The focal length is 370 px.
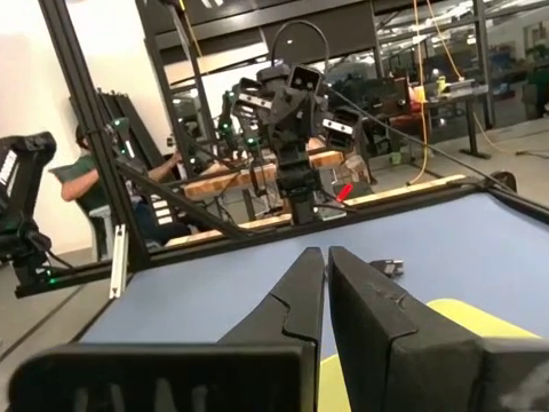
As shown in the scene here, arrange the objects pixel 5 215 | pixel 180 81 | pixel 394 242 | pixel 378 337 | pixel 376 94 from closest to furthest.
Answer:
1. pixel 378 337
2. pixel 394 242
3. pixel 5 215
4. pixel 376 94
5. pixel 180 81

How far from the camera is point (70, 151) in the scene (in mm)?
3979

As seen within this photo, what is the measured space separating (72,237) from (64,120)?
1.210m

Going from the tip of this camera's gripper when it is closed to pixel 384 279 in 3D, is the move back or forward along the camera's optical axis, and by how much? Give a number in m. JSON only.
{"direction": "back", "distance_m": 0.028}

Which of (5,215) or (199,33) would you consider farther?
(199,33)

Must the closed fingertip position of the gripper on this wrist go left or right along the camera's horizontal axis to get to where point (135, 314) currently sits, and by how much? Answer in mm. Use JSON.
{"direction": "left", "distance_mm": 238}

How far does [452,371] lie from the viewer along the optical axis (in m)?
0.040

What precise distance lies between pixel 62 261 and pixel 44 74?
3.824 m

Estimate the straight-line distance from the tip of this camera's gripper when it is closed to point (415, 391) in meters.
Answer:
0.060

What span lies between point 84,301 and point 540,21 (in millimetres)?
5635

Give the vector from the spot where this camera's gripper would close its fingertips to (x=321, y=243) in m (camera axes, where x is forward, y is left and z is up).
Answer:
(0.580, -0.072, -0.051)

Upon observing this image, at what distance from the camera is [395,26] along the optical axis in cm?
442.0

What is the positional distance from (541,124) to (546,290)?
5.300 meters

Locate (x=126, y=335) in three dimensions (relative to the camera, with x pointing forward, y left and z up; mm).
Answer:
(545, 212, -187)

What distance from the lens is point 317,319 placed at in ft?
0.209

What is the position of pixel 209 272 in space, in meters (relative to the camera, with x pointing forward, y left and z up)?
(0.690, 0.118, -0.123)

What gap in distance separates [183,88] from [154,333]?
415.9cm

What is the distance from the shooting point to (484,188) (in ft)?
2.320

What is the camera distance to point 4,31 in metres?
3.803

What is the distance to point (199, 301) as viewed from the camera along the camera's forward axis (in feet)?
1.926

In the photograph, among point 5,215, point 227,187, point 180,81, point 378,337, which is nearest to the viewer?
point 378,337

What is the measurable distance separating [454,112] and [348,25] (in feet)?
5.486

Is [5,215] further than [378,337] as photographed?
Yes

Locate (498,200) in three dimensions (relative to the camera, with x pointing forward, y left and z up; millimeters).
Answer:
(660, -416, 9)

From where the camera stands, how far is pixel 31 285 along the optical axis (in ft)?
2.652

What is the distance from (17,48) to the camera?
3.829 meters

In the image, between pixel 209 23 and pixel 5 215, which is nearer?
pixel 5 215
